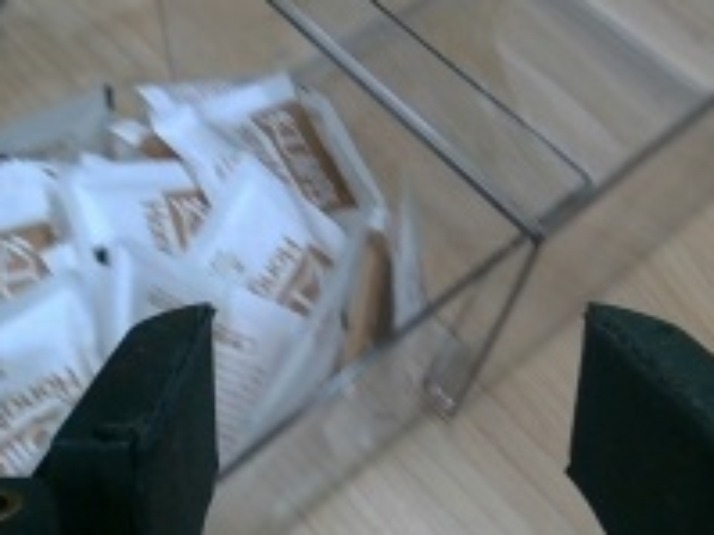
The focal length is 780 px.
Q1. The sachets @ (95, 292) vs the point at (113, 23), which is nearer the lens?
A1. The sachets @ (95, 292) is closer.

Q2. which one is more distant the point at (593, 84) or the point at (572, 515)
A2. The farther one is the point at (593, 84).

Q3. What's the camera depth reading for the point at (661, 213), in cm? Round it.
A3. About 31 cm from the camera.

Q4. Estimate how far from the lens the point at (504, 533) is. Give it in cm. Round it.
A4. Looks like 24 cm.

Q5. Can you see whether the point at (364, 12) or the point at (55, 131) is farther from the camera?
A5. My answer is the point at (55, 131).

